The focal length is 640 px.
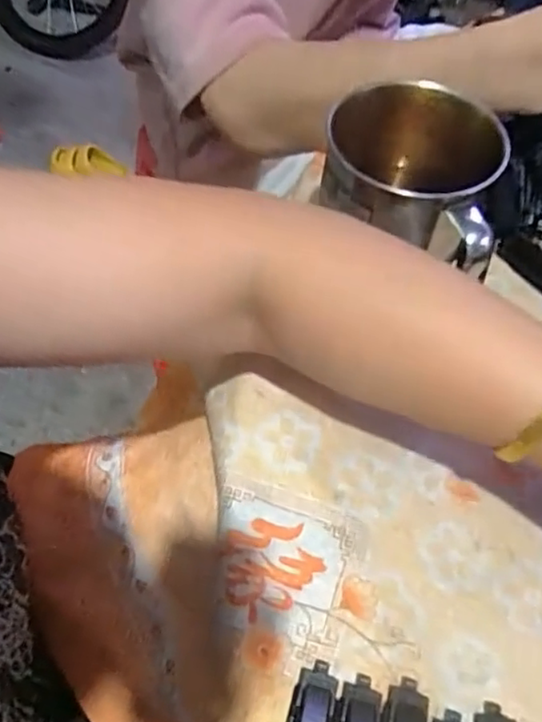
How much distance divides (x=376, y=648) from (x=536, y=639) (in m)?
0.077

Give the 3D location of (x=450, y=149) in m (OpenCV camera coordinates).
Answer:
(0.107, -0.125, 0.409)

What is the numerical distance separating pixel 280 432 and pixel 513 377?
0.123m

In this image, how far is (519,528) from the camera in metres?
0.330

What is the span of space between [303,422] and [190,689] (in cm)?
16.0

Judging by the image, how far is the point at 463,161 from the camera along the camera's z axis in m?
0.412

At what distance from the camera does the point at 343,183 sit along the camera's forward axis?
353 mm

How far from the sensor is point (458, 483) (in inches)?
13.57

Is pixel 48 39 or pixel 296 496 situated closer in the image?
pixel 296 496

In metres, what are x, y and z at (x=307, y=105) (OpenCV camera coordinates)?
(0.024, -0.174, 0.465)

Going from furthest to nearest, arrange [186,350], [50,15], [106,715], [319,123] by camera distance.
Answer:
1. [50,15]
2. [319,123]
3. [106,715]
4. [186,350]

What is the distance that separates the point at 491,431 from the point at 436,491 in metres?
0.069

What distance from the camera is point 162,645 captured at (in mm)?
356

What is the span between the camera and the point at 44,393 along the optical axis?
119.6cm

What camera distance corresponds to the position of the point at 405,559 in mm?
316

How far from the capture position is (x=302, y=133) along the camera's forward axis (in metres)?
0.475

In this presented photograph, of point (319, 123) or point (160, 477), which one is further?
point (319, 123)

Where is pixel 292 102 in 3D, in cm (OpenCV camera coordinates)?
(1.4, -18.1, 47.7)

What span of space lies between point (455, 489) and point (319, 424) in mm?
80

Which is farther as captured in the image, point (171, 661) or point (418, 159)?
point (418, 159)

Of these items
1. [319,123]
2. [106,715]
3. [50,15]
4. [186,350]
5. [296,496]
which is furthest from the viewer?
[50,15]

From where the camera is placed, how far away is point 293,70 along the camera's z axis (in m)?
0.478

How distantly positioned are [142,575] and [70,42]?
66.71 inches
